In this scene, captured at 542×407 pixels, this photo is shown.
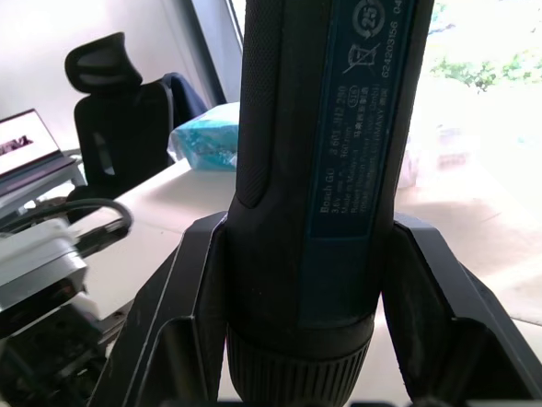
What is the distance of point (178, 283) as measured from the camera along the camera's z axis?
0.064m

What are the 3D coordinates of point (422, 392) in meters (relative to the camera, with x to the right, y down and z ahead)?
(0.028, 0.035, 0.066)

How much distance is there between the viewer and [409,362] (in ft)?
0.229

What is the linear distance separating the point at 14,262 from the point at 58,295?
0.023 m

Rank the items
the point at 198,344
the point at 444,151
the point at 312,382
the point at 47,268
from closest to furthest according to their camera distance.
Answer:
the point at 198,344 < the point at 312,382 < the point at 47,268 < the point at 444,151

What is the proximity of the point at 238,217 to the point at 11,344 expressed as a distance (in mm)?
152

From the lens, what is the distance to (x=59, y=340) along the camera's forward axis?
0.170 meters

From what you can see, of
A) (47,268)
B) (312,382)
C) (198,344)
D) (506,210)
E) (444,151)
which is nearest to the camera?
(198,344)

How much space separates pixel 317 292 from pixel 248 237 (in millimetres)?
18

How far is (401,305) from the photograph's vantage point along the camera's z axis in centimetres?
7.4

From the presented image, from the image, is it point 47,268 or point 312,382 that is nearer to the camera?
point 312,382

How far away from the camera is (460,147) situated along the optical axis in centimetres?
46.7

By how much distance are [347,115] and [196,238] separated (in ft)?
0.127

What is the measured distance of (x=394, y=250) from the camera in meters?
0.077

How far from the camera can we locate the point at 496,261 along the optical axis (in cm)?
29.6

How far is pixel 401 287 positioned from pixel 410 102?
0.037 metres

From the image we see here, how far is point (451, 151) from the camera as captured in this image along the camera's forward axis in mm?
468

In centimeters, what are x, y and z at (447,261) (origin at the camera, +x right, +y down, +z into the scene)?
(3.3, 1.1, 6.6)

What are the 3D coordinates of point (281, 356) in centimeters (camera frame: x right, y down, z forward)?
(0.2, 3.4, 8.0)

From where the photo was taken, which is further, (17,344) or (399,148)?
(17,344)

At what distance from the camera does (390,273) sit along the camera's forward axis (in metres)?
0.079

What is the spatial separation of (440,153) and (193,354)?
0.477m

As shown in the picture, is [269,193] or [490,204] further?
[490,204]
